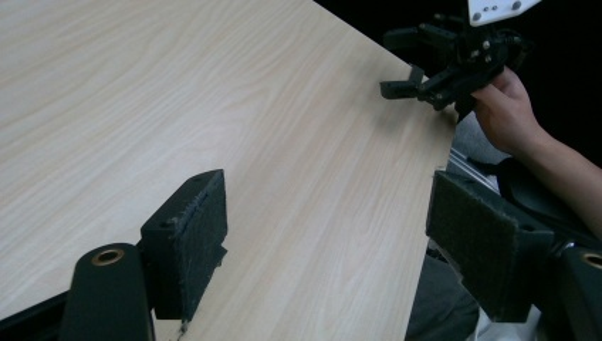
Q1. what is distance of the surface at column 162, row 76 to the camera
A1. 31.9 cm

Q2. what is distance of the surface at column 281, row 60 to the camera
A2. 39.7 cm

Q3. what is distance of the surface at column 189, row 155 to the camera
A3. 28.4 cm

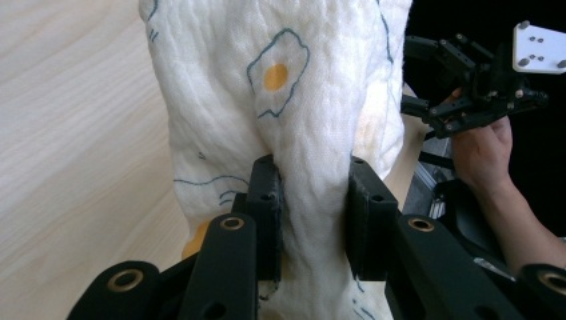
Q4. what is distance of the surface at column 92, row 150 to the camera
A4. 20.2 cm

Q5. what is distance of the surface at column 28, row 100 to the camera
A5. 19.0 cm

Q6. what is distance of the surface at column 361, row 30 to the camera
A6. 8.4 cm

